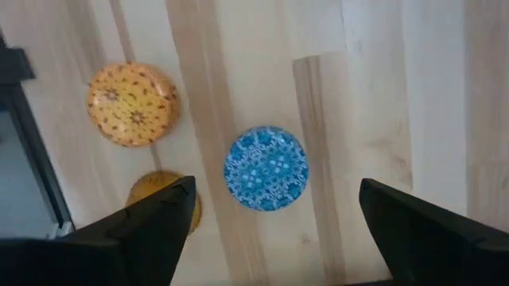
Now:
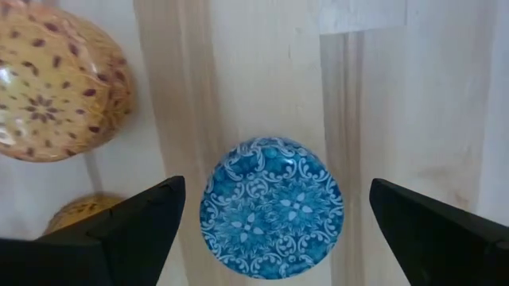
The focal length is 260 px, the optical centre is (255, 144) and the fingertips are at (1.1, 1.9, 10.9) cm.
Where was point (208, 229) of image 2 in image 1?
[229, 180]
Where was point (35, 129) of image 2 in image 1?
[133, 129]
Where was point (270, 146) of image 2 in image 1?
[261, 129]
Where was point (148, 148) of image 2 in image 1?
[188, 137]
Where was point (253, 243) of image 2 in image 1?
[255, 188]
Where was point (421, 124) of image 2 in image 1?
[365, 110]
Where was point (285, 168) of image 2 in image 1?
[270, 141]
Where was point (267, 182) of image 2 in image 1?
[261, 150]
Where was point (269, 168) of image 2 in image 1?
[261, 141]
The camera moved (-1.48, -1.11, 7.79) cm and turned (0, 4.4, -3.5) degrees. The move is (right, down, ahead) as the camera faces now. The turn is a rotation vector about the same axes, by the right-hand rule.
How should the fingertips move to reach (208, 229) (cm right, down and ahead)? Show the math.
Match in image 1: (229, 180)
Lens distortion: small
With the camera's turn undone = (229, 180) rotated by (0, -4.4, 3.5) degrees = (206, 178)
Shift in y = 178 − 229 = -51 px
Pixels from centre = 178 − 144 = 34 px
Depth = (focal length × move down − pixels from centre × move ahead) / shift = (260 × (-1.11) − 34 × 7.79) / (-51) = (-288.6 − 264.86) / (-51) = -553.46 / (-51) = 10.9 cm
Right of the camera = (x − centre x) × depth / focal length = (208 − 255) × 10.9 / 260 = -2.0 cm
Down from the camera = (y − centre y) × depth / focal length = (229 − 144) × 10.9 / 260 = 3.6 cm
Offset = (right, down, depth) − fingertips = (-2.0, 3.6, 10.9) − (1.1, 1.9, 10.9) = (-3.1, 1.7, 0.0) cm
Between the fingers? maybe
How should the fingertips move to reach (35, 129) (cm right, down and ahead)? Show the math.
Match in image 1: (133, 129)
Lens distortion: small
With the camera's turn undone = (133, 129) rotated by (0, -4.4, 3.5) degrees = (109, 120)
Shift in x = 109 − 35 = 74 px
Pixels from centre = 109 − 255 = -146 px
Depth = (focal length × move right − pixels from centre × move ahead) / shift = (260 × (-1.48) − (-146) × 7.79) / 74 = (-384.8 − (-1137.34)) / 74 = 752.54 / 74 = 10.2 cm
Right of the camera ≈ -8.8 cm
Down from the camera ≈ -0.6 cm
Offset = (right, down, depth) − fingertips = (-8.8, -0.6, 10.2) − (1.1, 1.9, 10.9) = (-9.9, -2.5, -0.7) cm
Between the fingers? no
